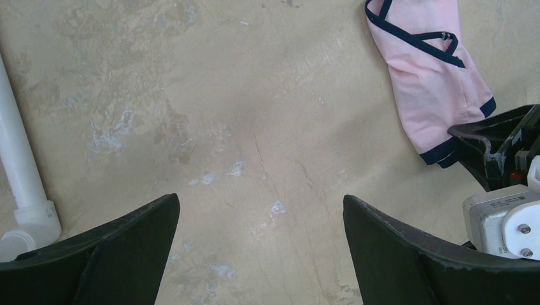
If I drag the underwear located at <443, 95> straight toward the white pipe located at <36, 234>, which way does it move in the image, right or left?

Left.

Does a leftward nudge carry the white pipe located at <36, 234> away from the centre or toward the centre of the image?

Away from the centre.

Reading the picture as a north-up map, is the underwear located at <443, 95> further south than the white pipe located at <36, 234>?

No.

For someone standing behind the camera and looking the same way, is the underwear located at <443, 95> to their left or right?

Right.

